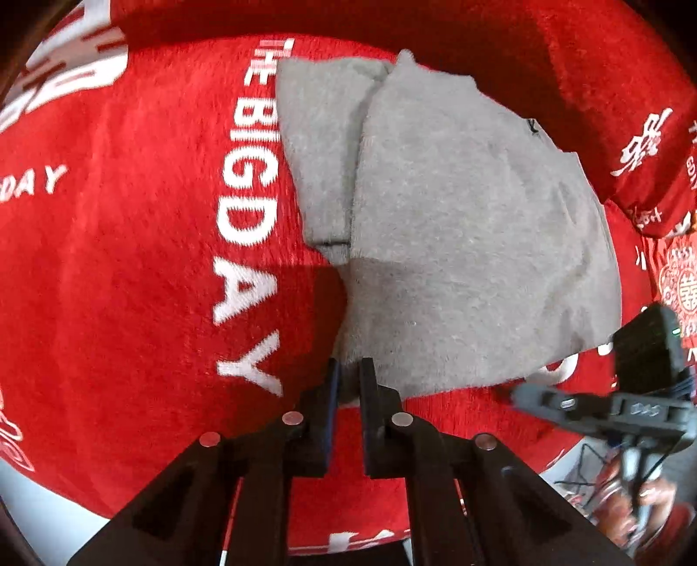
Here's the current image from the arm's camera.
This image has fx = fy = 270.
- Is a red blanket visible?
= yes
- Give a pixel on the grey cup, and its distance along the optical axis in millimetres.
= not in the image
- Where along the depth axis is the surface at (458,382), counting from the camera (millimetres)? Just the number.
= 151
